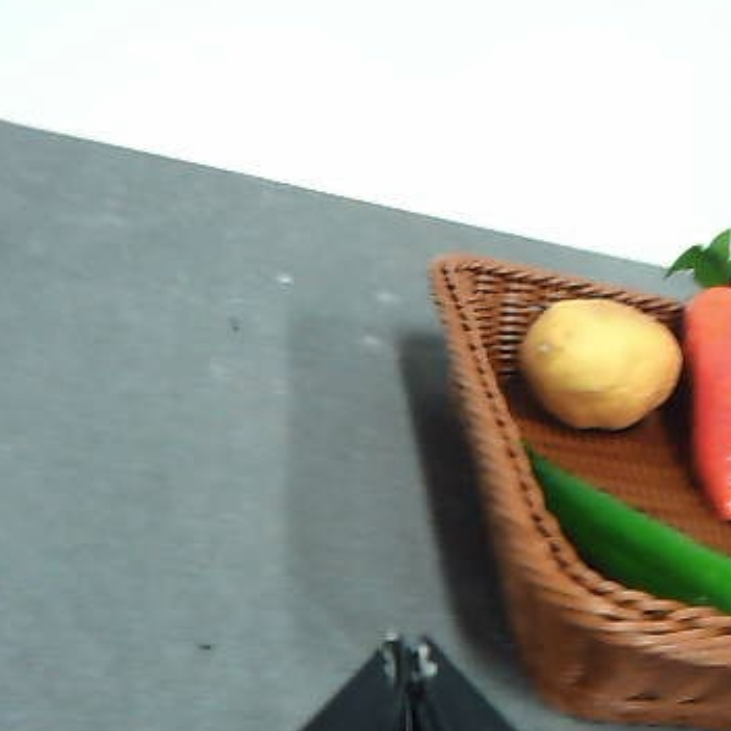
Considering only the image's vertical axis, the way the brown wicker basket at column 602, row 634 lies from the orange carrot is down.
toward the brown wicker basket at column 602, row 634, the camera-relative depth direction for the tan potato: closer
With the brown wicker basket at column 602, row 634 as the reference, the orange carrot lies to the right in the picture.
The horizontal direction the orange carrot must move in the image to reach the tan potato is left.
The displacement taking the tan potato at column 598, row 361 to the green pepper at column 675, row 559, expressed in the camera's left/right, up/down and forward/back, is 0.3 in to the right, 3.3 in down and 3.8 in back.
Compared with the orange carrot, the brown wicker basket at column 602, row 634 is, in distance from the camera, closer.
